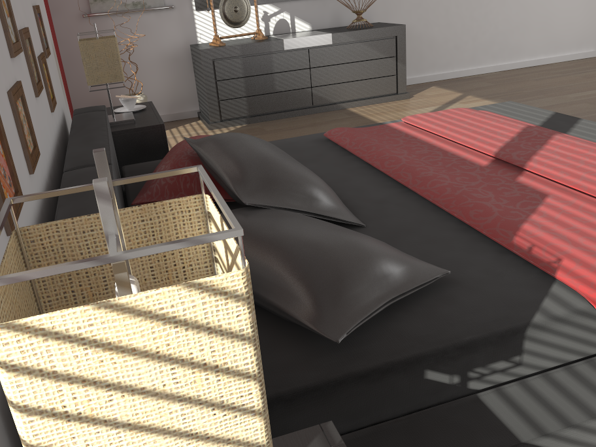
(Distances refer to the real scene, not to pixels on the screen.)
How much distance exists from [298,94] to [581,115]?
207 cm

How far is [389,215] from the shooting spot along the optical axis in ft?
6.05

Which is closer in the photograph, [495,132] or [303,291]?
[303,291]

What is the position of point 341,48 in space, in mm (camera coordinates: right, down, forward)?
(347, -1401, 4620)

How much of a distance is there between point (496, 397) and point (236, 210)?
0.81 m

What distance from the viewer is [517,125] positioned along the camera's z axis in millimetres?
2504

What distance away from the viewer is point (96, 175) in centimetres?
161

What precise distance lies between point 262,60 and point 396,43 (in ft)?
3.78

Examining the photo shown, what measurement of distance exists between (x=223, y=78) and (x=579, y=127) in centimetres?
267

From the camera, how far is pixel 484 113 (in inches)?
110

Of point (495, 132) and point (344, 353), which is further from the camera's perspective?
point (495, 132)

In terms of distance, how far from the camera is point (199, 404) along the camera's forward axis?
17.4 inches

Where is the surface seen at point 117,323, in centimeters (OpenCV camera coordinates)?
(-12, 7, 40)

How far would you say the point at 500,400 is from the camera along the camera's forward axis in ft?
3.96

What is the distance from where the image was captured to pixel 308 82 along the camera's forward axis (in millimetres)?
4633

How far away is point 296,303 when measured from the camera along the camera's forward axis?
4.07ft

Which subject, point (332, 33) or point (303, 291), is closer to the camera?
point (303, 291)

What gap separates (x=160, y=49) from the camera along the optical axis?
15.5ft

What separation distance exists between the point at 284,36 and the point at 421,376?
3.90 meters

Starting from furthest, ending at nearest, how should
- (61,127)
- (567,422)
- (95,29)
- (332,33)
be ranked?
1. (332,33)
2. (95,29)
3. (61,127)
4. (567,422)

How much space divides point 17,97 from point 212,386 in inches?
47.6

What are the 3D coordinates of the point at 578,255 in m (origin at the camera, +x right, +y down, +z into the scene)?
(0.69, 0.08, 1.43)

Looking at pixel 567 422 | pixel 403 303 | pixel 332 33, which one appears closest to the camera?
pixel 567 422
